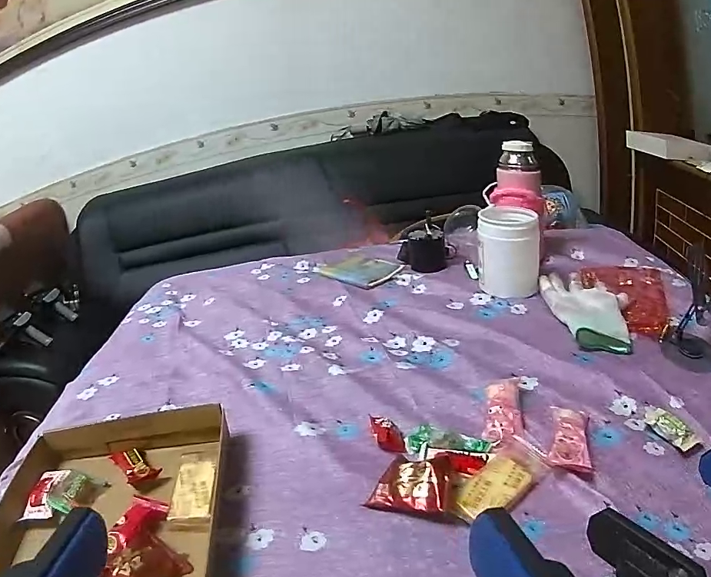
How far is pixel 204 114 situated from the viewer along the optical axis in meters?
1.723

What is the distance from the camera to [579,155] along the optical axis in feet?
6.123

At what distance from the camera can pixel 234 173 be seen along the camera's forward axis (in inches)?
65.19

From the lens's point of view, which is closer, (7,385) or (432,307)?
(432,307)

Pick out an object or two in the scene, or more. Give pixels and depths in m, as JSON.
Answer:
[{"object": "gold bar", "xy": [194, 493], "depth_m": 0.338}, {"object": "black sofa", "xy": [217, 223], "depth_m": 1.629}]

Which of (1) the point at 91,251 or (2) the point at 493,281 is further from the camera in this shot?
(1) the point at 91,251

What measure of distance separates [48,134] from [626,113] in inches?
91.20

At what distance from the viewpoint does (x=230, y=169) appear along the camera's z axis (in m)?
1.678

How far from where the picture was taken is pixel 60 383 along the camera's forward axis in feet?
3.855

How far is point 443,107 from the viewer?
5.840ft

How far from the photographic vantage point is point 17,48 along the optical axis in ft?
4.820

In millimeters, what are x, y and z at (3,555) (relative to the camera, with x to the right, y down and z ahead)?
(-294, 214, 266)

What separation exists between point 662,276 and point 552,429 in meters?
0.387

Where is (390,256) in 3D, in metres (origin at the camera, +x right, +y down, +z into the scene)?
(0.059, -0.055, 0.792)

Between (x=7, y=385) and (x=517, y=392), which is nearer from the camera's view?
(x=517, y=392)

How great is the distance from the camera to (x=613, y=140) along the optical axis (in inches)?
61.43

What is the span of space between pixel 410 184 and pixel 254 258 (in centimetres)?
59.8

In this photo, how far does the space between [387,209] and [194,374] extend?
46.77 inches
